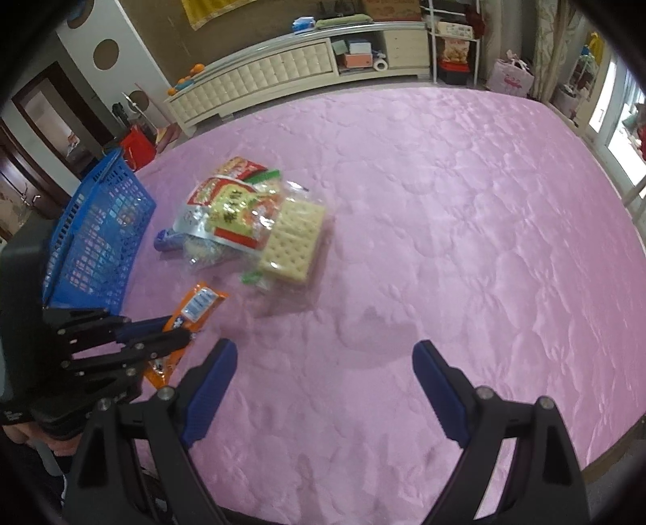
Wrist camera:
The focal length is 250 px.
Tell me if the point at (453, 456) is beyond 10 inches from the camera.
no
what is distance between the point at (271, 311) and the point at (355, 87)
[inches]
Looks like 57.6 inches.
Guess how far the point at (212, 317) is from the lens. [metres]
I'd estimate 0.207 metres.
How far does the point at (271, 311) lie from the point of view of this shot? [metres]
Roughly 0.198 metres from the viewpoint.
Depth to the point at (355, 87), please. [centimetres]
Somewhere near 112.6 centimetres.
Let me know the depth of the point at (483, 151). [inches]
It's about 8.8 inches away.
